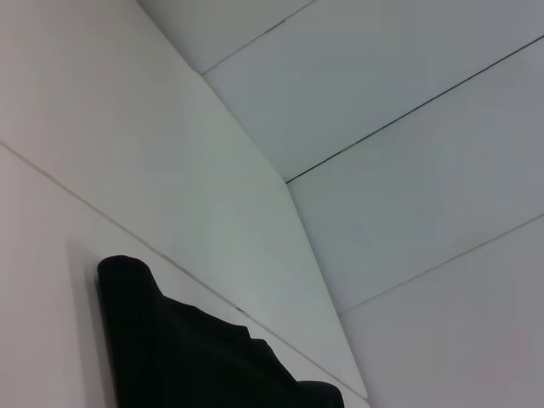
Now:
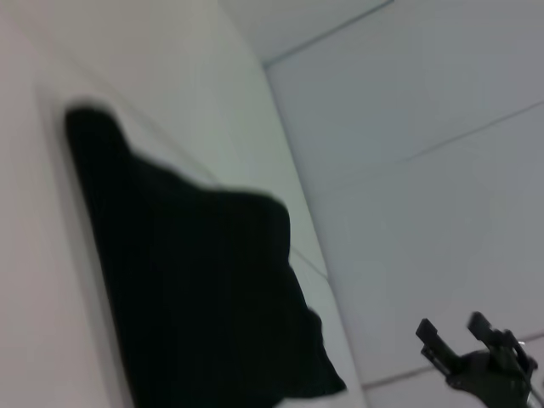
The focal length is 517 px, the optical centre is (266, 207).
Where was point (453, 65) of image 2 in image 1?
[469, 175]
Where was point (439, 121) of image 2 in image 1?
[463, 229]
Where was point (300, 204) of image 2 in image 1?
[332, 320]
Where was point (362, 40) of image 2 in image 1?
[378, 155]
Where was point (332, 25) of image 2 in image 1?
[348, 143]
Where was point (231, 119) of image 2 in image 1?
[258, 247]
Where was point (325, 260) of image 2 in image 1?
[363, 378]
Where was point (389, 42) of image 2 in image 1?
[404, 156]
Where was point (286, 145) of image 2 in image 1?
[314, 260]
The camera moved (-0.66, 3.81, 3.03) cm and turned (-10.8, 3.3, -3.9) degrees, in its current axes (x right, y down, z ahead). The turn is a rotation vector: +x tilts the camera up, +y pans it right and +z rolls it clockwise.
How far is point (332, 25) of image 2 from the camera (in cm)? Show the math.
Same point in image 1: (348, 143)
Lens distortion: small
Without the rotation = (348, 143) rotated by (10.8, -3.3, 3.9) degrees = (328, 46)
Parallax in y = 46 - 25 = 21 px
Pixels from centre = 46 - 207 = -161 px
Depth = (focal length * move down - pixels from centre * move ahead) / parallax = (517 * 3.81 - (-161) * 3.03) / 21 = (1969.77 - (-487.83)) / 21 = 2457.6 / 21 = 117.0 cm
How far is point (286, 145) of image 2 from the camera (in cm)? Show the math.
Same point in image 1: (314, 260)
Lens distortion: small
Without the rotation = (314, 260) rotated by (10.8, -3.3, 3.9) degrees = (284, 164)
Parallax in y = 164 - 145 = 19 px
Pixels from centre = 164 - 207 = -43 px
Depth = (focal length * move down - pixels from centre * move ahead) / parallax = (517 * 3.81 - (-43) * 3.03) / 19 = (1969.77 - (-130.29)) / 19 = 2100.06 / 19 = 110.5 cm
